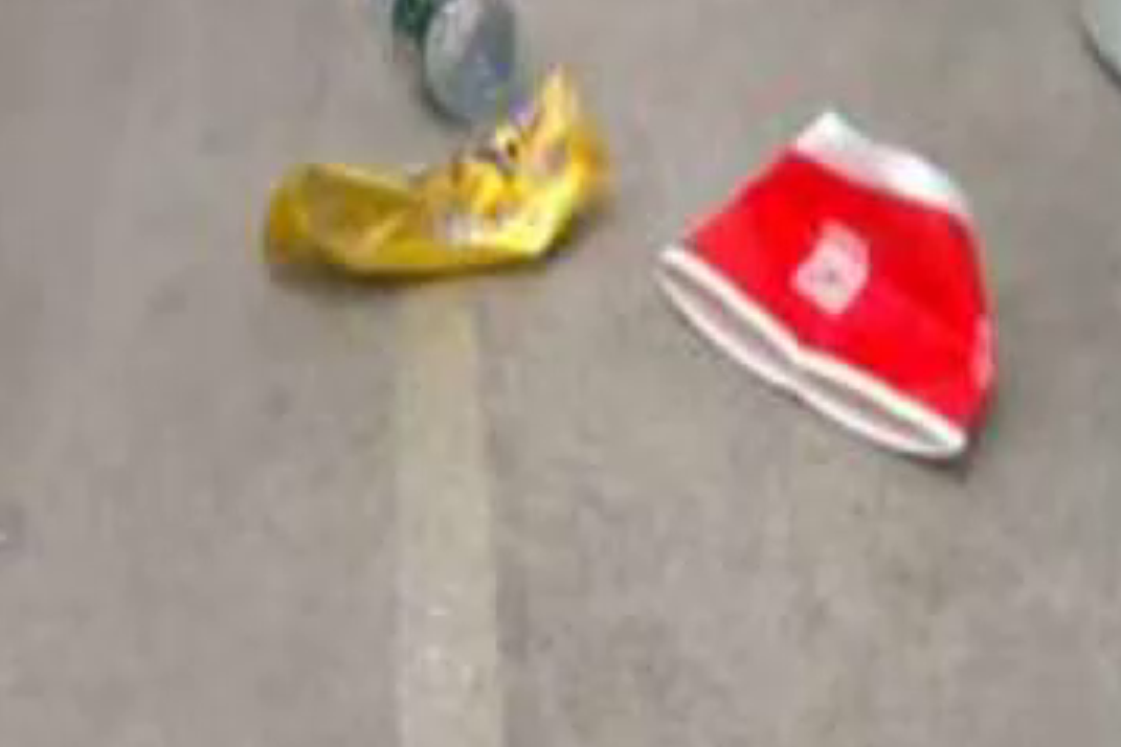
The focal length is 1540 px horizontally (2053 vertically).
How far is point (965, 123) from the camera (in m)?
0.844
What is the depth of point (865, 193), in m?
0.700
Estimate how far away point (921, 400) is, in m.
0.643
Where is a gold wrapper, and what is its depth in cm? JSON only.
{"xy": [497, 208], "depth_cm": 78.4}
